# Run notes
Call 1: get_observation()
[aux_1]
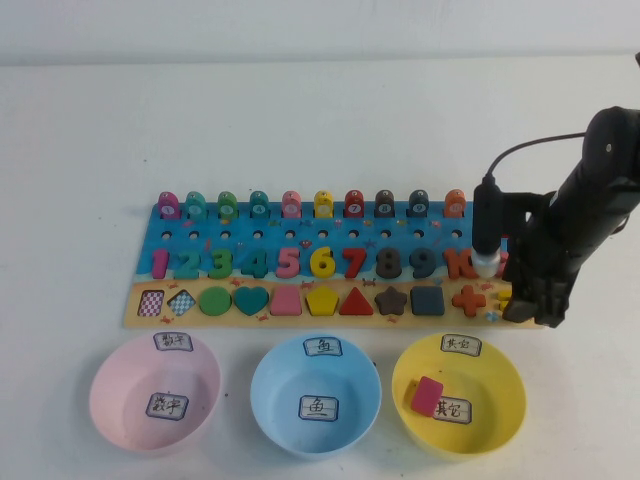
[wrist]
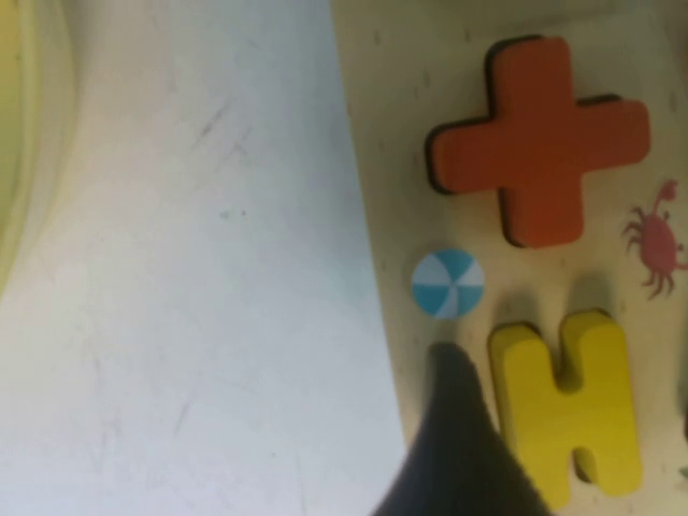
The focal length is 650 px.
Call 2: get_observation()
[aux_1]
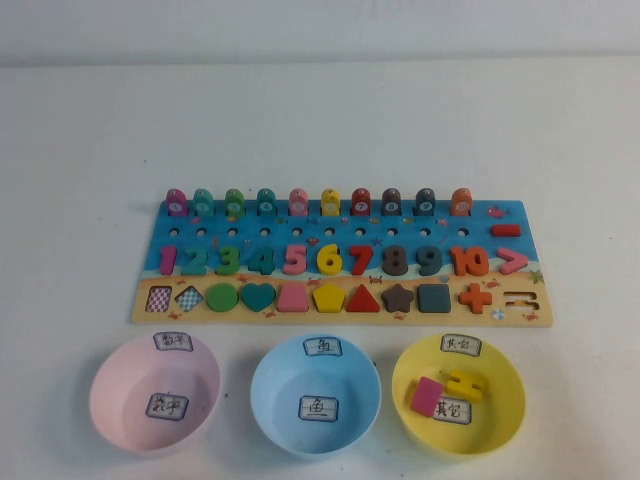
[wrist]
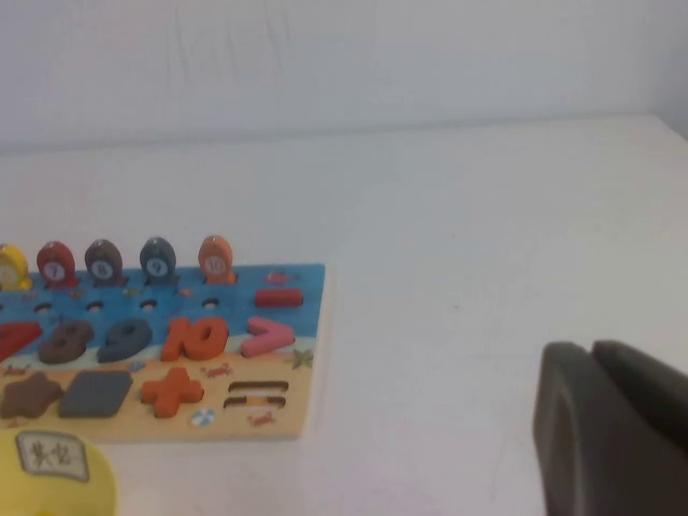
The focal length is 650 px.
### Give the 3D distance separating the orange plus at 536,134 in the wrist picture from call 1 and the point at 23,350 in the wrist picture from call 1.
102 mm

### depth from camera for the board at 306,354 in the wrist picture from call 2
360 mm

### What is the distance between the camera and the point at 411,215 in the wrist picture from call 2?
509 mm

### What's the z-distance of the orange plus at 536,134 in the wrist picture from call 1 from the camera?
108 mm

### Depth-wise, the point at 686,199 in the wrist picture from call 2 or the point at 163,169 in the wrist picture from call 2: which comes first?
the point at 686,199 in the wrist picture from call 2

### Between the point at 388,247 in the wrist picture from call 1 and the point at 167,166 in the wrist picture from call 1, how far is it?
43 mm

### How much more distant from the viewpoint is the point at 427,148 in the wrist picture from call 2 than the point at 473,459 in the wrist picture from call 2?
307 mm

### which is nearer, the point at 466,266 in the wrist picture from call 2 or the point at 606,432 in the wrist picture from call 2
the point at 606,432 in the wrist picture from call 2

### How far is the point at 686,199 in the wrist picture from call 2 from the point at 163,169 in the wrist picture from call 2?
445 mm

